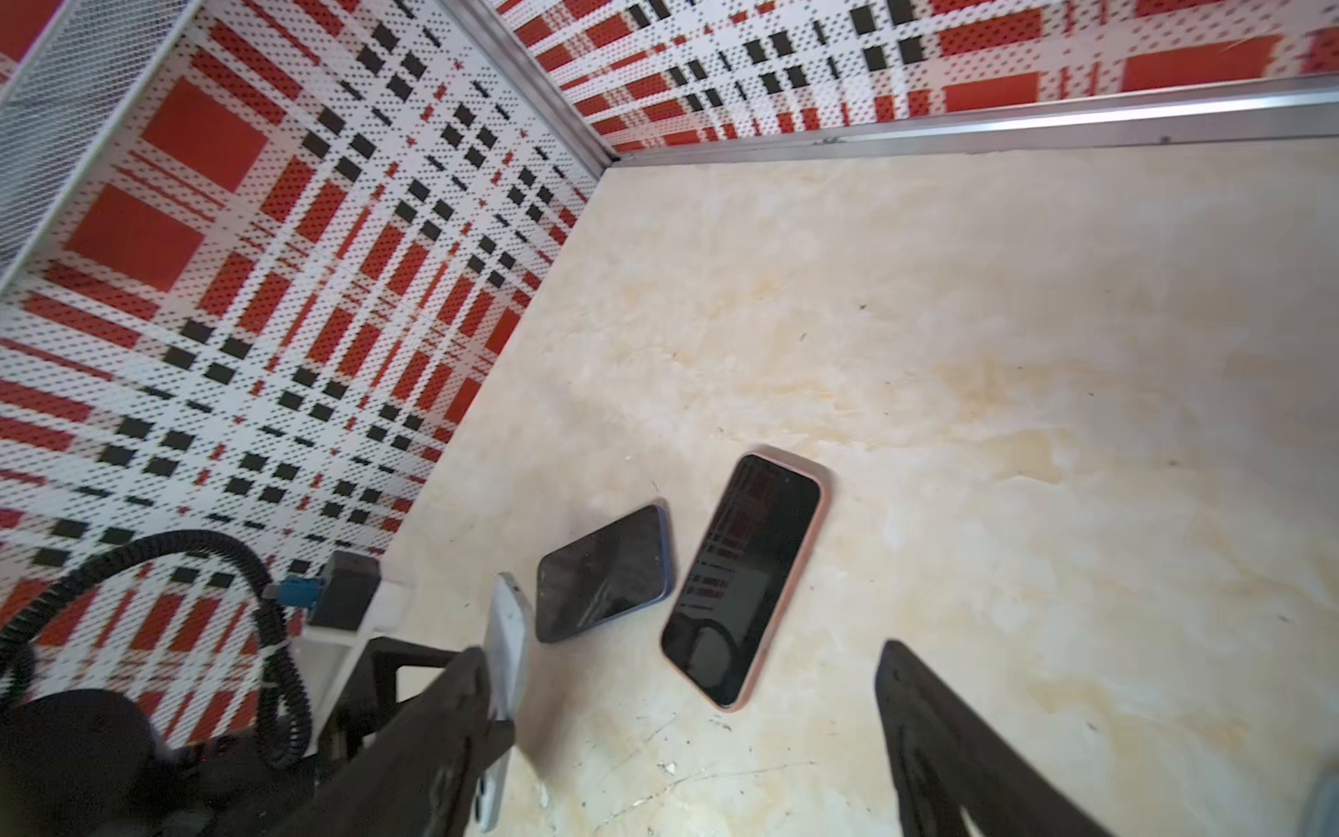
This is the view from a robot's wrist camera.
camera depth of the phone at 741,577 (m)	0.316
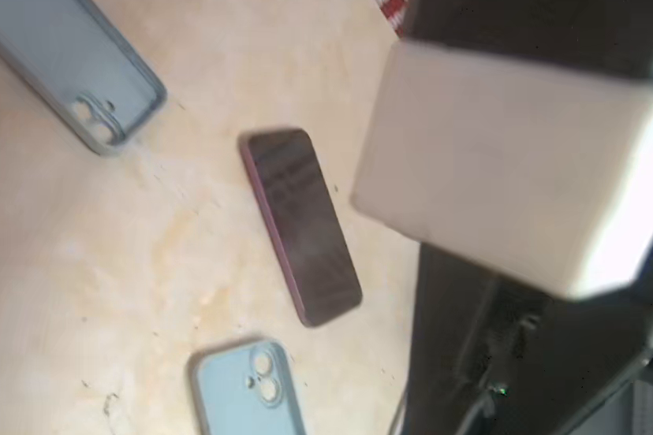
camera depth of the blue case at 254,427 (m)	0.355
